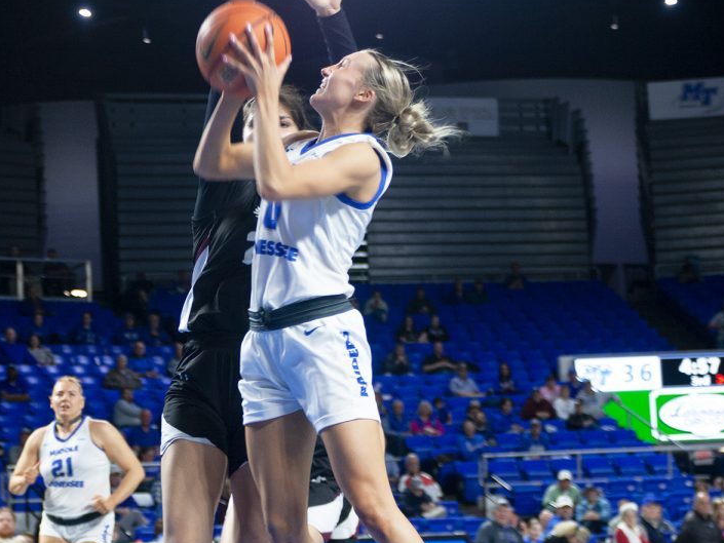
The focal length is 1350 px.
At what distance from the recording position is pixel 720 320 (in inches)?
1074

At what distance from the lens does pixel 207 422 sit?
489 centimetres

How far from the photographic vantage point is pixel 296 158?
15.6ft

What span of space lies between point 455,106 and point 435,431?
11.1 m

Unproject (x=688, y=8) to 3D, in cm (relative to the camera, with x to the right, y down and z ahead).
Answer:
(674, -543, 2826)

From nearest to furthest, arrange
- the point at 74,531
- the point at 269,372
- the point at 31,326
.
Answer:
the point at 269,372 → the point at 74,531 → the point at 31,326

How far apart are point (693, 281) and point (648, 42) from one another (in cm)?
537

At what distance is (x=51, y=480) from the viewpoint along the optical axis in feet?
27.9

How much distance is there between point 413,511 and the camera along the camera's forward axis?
693 inches

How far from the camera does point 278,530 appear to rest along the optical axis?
182 inches

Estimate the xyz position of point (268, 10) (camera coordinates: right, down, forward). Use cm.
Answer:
(-32, -88, 459)

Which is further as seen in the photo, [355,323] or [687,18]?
[687,18]

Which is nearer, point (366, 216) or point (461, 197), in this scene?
point (366, 216)

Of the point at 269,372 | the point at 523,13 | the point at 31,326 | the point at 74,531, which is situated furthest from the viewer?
the point at 523,13

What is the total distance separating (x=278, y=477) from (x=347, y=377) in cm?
46

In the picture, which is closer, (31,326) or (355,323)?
(355,323)

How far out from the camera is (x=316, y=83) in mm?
29090

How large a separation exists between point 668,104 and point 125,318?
14.5 meters

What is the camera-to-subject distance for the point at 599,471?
2094 cm

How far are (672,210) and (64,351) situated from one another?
15853mm

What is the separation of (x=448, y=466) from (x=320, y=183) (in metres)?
16.0

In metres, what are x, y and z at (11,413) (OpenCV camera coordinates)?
(-4.87, 1.97, 18.61)

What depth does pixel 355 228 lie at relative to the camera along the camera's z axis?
4662mm
